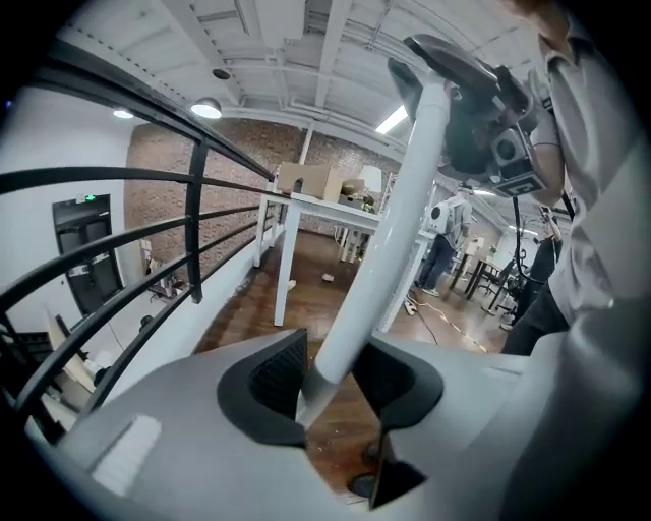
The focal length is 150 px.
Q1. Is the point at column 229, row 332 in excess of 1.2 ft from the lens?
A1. Yes.

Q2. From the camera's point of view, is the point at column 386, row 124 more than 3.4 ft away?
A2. Yes.

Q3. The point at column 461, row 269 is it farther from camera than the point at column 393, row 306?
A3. Yes.

